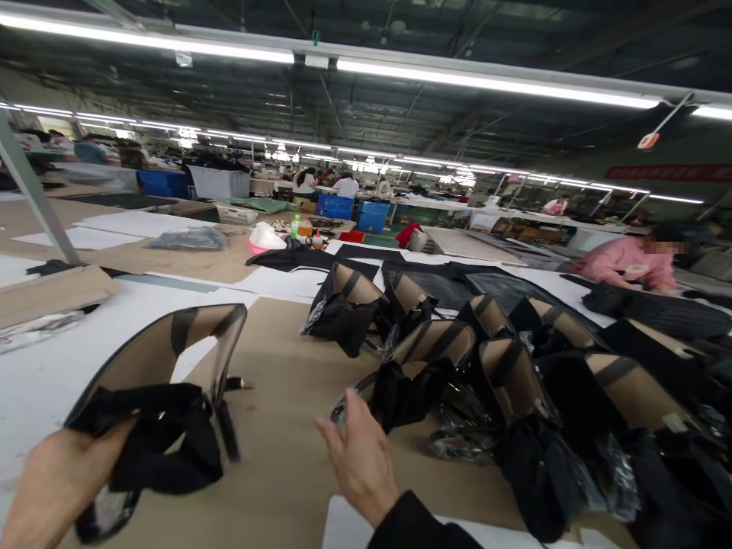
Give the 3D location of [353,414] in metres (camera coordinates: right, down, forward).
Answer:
(-0.018, 0.234, 0.311)

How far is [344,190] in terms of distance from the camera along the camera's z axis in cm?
475.6

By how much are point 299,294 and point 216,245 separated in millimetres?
682

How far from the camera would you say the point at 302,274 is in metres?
1.10

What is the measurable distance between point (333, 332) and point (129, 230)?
160.2 centimetres

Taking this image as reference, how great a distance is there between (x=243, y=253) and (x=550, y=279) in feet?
6.68

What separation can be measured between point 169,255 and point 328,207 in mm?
3232

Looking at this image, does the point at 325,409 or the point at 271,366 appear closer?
the point at 325,409

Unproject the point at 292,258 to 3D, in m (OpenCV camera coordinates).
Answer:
(-0.378, -0.109, 1.172)

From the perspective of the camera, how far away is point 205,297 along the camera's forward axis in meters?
0.76

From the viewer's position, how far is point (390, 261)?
4.849ft

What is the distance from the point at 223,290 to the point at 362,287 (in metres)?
0.53

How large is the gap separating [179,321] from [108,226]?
1.66 metres

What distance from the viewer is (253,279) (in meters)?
0.97

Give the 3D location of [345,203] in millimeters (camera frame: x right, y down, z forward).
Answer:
(-375, -1697, 4156)

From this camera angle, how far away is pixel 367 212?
4.25 meters

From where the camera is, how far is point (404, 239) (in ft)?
9.45

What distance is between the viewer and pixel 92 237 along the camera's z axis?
1.08 meters

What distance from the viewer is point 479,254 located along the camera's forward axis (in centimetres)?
195.0
